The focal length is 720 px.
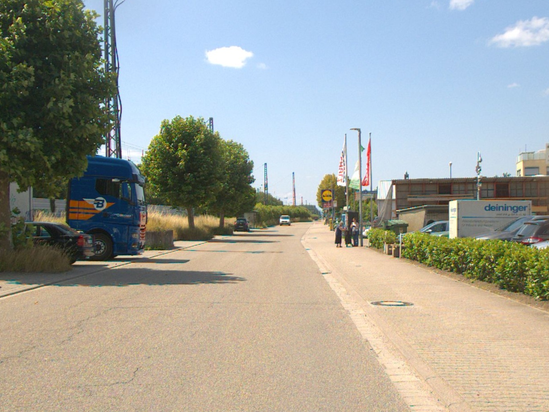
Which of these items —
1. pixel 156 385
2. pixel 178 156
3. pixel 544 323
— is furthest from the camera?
pixel 178 156

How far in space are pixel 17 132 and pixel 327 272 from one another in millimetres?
9455

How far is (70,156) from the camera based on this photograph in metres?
21.3

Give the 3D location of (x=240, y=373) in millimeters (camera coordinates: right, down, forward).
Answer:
(-345, 1608, 7268)

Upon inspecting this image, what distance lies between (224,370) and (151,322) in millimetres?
3713

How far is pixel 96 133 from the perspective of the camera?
2157 cm

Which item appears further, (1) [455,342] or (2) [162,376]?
(1) [455,342]

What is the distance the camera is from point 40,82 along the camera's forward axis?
21.6 metres

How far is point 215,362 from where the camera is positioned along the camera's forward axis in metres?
7.94

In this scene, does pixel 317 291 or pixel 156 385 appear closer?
pixel 156 385

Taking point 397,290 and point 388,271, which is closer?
point 397,290

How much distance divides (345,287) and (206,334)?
7.40 metres

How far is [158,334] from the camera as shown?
9761 mm

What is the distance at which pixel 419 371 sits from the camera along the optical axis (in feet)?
24.3

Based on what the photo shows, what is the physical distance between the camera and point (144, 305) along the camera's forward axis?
13.1 m

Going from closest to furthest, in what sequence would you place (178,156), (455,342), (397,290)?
(455,342) < (397,290) < (178,156)

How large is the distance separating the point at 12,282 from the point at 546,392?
46.4 feet

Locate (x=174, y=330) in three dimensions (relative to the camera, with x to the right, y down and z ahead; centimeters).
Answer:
(-140, 167, 1019)

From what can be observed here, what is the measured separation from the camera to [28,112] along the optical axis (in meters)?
20.2

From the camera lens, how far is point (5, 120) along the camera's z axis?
19748mm

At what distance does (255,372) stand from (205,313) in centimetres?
482

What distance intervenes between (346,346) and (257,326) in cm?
208

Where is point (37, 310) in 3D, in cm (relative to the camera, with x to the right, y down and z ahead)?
(-409, 171, 1260)
